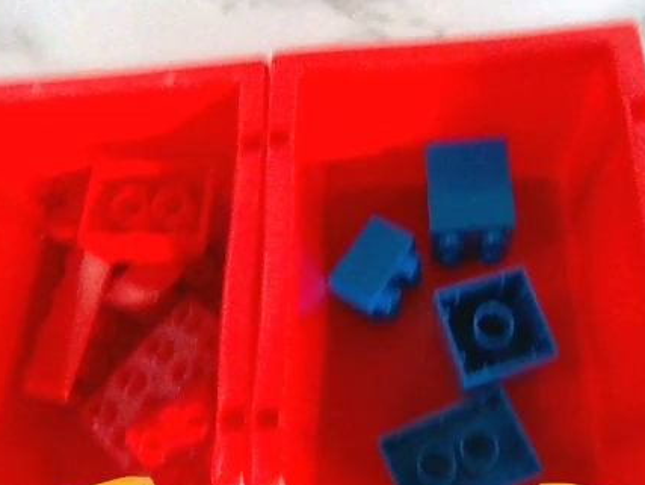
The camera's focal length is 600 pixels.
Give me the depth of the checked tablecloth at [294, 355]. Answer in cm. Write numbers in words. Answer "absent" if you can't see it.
absent
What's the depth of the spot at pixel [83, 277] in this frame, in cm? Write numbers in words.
Twenty-four centimetres
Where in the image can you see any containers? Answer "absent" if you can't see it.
[263, 293]
